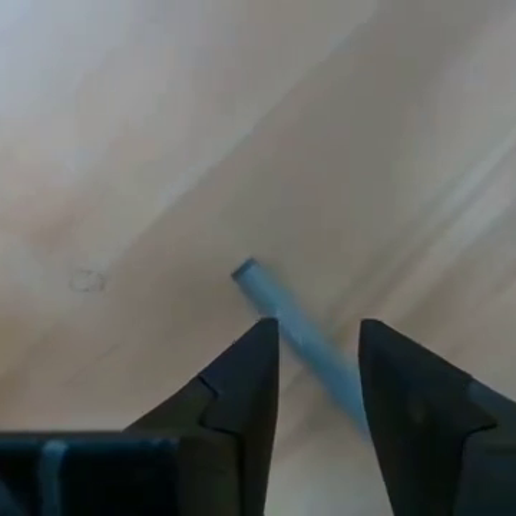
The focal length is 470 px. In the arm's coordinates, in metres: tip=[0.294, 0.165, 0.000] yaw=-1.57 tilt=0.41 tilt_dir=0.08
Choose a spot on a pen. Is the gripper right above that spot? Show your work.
Pen: at (280, 304)
Going straight down, the gripper lands at: (324, 336)
Gap right in the image ≈ -0.011 m
Gap up in the image ≈ 0.008 m
Image right, in the arm's axes = (cos(yaw), sin(yaw)) = (cos(-1.57), sin(-1.57)) = (0.001, -1.000)
Image up, in the arm's axes = (-sin(yaw), cos(yaw)) = (1.000, 0.001)
Move = gap right × image right + gap up × image up = -0.011 × (0.001, -1.000) + 0.008 × (1.000, 0.001) = (0.008, 0.011) m
Goal = tip + move = (0.294, 0.165) + (0.008, 0.011) = (0.302, 0.176) m
Length of the move = √(0.008² + 0.011²) = 0.014 m
Lined up (within 0.02 m)? 0.014 < 0.02, so yes
